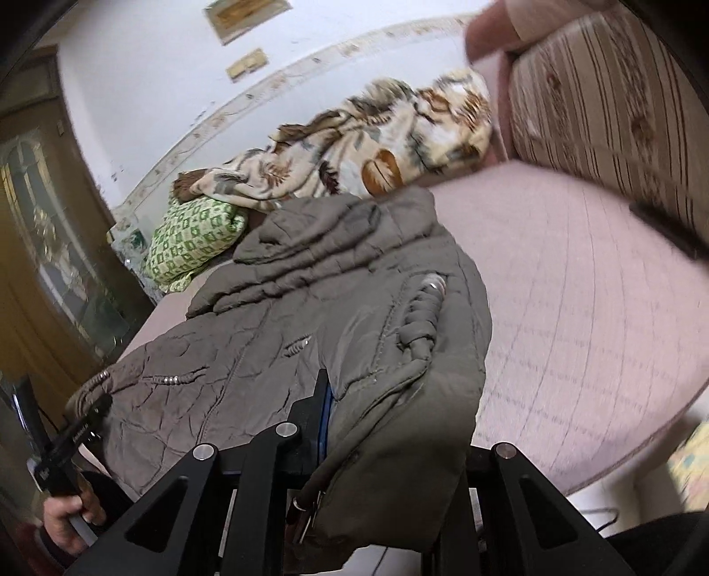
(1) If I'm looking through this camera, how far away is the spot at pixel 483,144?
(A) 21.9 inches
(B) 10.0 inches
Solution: (A) 21.9 inches
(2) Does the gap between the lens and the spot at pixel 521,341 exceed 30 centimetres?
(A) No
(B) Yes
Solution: (A) No
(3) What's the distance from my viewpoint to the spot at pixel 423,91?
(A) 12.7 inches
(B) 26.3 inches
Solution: (B) 26.3 inches
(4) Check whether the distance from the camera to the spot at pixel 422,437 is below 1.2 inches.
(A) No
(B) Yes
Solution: (A) No
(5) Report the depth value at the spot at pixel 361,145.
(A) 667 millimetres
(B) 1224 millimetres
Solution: (A) 667 millimetres
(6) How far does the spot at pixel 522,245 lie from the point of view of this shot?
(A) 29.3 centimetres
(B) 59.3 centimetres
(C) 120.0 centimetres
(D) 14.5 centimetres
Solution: (A) 29.3 centimetres
